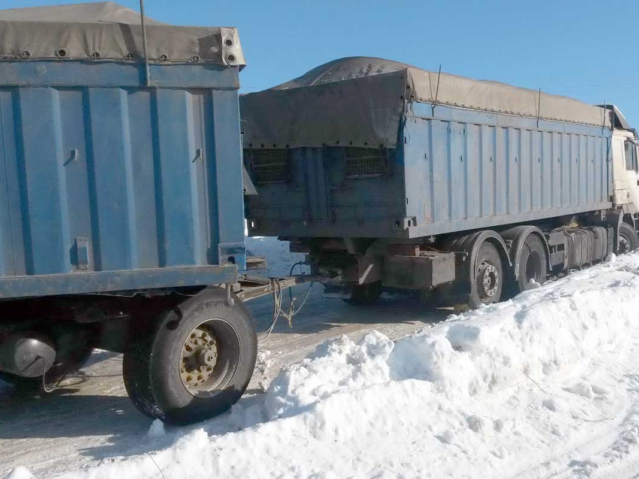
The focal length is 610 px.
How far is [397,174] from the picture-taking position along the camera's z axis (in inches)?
296

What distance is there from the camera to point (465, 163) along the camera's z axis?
8.76m

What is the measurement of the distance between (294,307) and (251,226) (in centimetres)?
174

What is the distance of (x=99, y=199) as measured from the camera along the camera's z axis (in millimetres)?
4470

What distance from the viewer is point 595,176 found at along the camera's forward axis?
12983mm

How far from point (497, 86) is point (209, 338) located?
21.1 feet

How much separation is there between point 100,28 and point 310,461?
333 centimetres

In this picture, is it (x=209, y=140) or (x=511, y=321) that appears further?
(x=511, y=321)

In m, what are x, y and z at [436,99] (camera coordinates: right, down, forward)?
(1.52, -1.82, 7.98)

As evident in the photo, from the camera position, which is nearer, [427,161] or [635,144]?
[427,161]

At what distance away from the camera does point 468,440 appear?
4.16m

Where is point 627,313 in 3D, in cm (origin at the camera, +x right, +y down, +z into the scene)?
(342, 82, 678)

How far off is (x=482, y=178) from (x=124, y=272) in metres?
6.13

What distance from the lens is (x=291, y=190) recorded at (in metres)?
8.57

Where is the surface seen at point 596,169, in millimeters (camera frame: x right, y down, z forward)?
(5864, -1479, 12983)

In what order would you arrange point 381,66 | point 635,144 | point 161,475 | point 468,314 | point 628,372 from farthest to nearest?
1. point 635,144
2. point 381,66
3. point 468,314
4. point 628,372
5. point 161,475

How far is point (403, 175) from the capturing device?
7429 millimetres

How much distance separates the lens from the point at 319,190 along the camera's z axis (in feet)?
27.2

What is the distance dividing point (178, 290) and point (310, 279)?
105 inches

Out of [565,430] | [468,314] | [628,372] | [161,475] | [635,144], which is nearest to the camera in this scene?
[161,475]

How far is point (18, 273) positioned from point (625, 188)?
46.0 ft

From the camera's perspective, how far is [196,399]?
482 cm

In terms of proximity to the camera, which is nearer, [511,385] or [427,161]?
[511,385]
